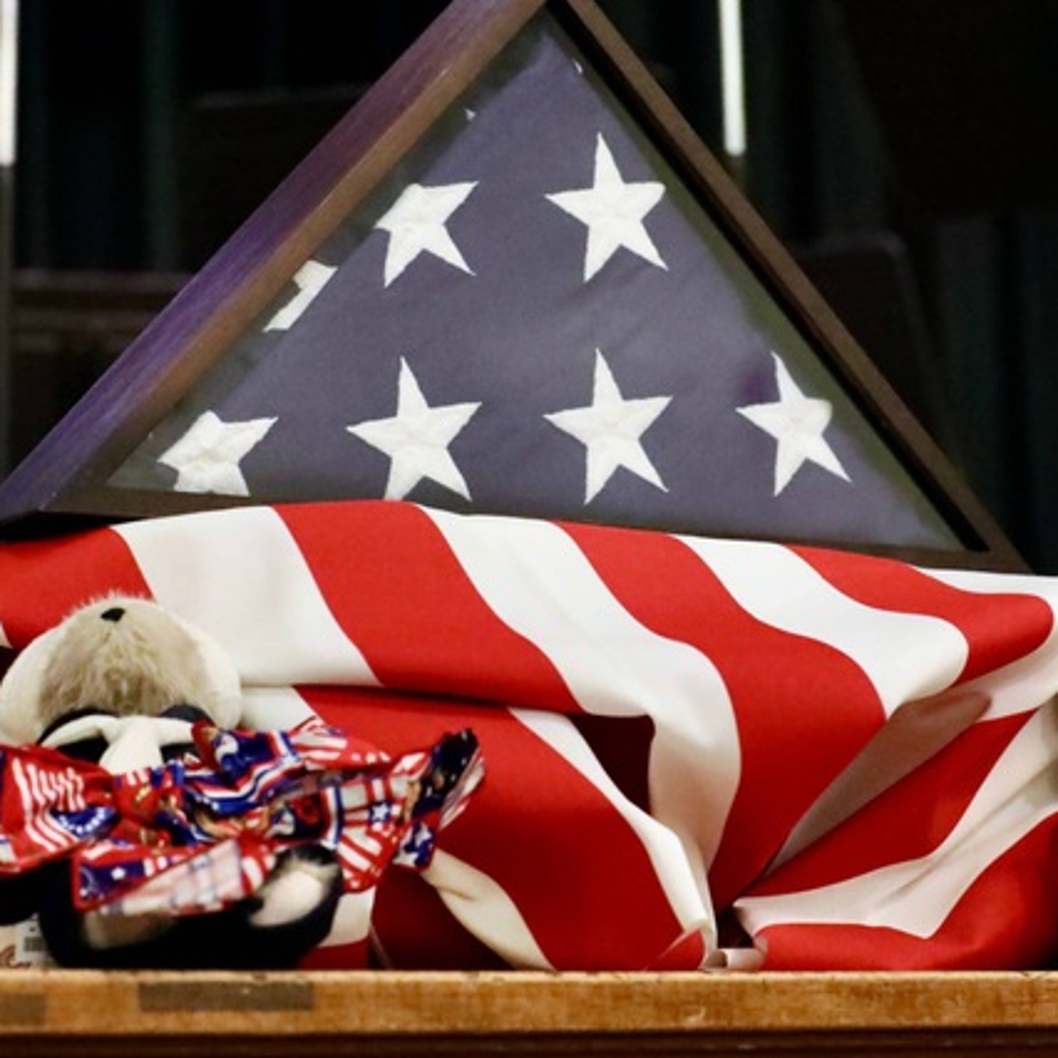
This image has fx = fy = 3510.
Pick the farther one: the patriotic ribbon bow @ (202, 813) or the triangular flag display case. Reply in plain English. Comparing the patriotic ribbon bow @ (202, 813) with the triangular flag display case, the object at greater depth is the triangular flag display case.
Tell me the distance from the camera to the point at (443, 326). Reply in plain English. In camera coordinates, the point at (443, 326) has a depth of 7.3 feet.
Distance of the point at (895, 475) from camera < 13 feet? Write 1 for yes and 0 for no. 1
